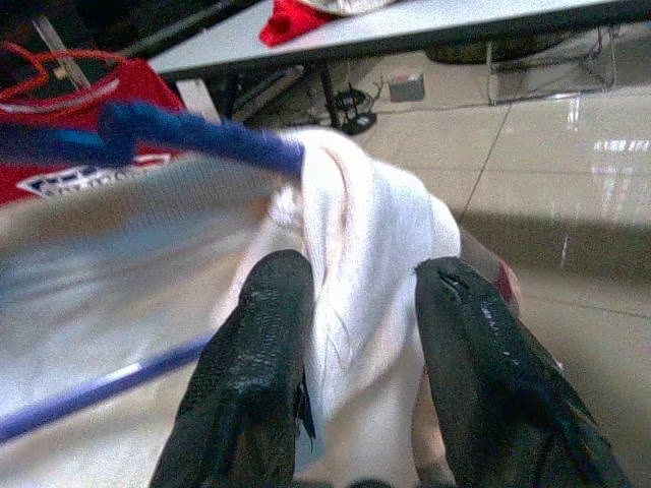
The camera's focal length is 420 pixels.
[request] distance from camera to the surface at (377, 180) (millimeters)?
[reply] approx. 100 mm
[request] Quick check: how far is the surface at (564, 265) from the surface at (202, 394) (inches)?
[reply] approx. 39.7 in
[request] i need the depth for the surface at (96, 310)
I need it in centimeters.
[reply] approx. 11.9 cm
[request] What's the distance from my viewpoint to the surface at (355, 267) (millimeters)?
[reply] approx. 95 mm
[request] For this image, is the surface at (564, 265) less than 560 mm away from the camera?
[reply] nope
